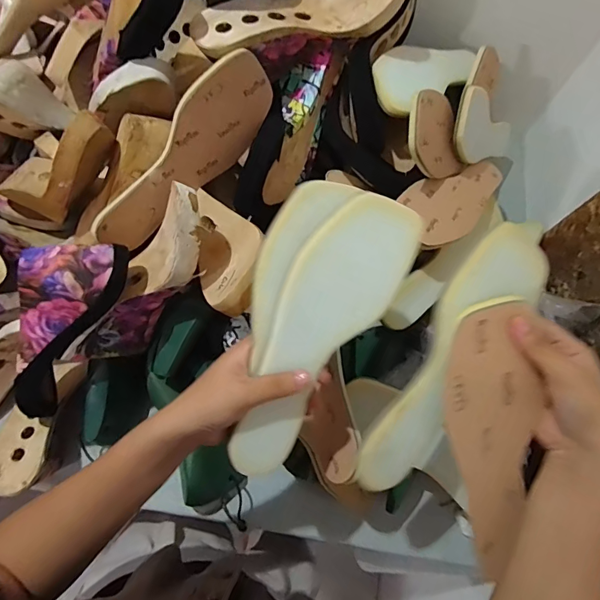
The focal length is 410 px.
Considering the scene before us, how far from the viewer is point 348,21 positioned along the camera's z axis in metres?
0.434

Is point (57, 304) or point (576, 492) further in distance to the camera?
point (57, 304)

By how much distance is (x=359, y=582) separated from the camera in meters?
1.127

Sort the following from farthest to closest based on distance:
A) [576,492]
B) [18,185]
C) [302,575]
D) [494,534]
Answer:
[302,575]
[18,185]
[494,534]
[576,492]

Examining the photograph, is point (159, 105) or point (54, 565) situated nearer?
point (54, 565)

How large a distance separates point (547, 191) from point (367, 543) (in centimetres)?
57.5

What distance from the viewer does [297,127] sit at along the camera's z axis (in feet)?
1.477

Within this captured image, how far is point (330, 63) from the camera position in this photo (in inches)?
18.16

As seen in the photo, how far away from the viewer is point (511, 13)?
1.865 feet

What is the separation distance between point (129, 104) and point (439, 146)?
34.7 cm

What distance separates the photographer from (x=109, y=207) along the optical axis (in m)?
0.424

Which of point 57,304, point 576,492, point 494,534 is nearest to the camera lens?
point 576,492

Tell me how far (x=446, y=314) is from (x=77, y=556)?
1.144 feet

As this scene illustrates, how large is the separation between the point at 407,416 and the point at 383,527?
27.0 centimetres

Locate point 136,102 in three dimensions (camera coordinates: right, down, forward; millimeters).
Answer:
(-171, -208, 427)

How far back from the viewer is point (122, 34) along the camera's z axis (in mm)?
392

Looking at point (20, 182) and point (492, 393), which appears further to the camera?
point (20, 182)

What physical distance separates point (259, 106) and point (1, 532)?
0.446m

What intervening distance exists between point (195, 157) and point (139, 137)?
0.059 metres

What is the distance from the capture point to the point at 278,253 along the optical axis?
1.043 ft

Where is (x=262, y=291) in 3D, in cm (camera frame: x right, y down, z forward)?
(-2.9, -0.7, 31.5)

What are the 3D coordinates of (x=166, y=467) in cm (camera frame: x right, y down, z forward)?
(-10.6, 13.3, 32.5)

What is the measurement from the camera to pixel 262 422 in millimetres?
322
